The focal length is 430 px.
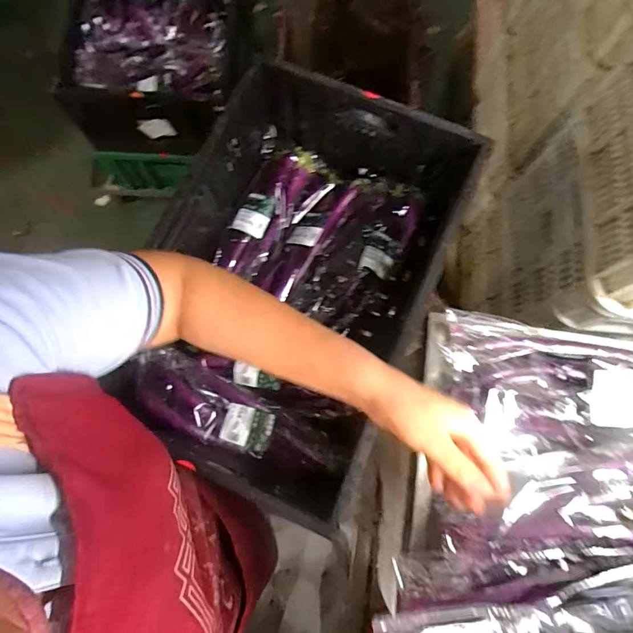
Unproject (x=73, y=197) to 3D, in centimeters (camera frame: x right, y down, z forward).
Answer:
(-84.3, -41.2, 148.7)

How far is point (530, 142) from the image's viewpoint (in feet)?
3.215

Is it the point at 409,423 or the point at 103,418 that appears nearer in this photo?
the point at 103,418

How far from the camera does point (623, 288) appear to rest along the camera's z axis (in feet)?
2.048

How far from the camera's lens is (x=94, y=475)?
24.5 cm

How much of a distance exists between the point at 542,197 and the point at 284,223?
1.784 feet

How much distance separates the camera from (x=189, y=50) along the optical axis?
3.614 ft

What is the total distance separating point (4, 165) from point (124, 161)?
498 mm

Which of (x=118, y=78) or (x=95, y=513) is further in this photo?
(x=118, y=78)

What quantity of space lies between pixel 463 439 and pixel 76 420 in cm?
27.8

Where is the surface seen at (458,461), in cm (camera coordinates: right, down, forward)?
(10.8, 11.0, 32.6)

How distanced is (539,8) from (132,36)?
97.0cm

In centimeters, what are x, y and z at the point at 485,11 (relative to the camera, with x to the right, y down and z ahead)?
(49.6, -89.6, 125.9)

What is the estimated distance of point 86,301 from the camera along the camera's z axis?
0.290 metres

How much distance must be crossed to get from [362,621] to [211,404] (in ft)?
2.789

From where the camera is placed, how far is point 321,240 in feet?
2.474

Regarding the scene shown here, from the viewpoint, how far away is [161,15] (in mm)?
1090

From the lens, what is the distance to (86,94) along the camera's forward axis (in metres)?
1.087

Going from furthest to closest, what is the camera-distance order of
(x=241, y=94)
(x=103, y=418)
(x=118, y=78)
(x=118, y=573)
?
(x=118, y=78), (x=241, y=94), (x=103, y=418), (x=118, y=573)

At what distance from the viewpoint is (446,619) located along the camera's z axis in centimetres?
30.9

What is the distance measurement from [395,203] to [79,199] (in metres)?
1.208

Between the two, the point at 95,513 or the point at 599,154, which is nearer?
the point at 95,513

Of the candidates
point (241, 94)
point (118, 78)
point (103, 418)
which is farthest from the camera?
point (118, 78)
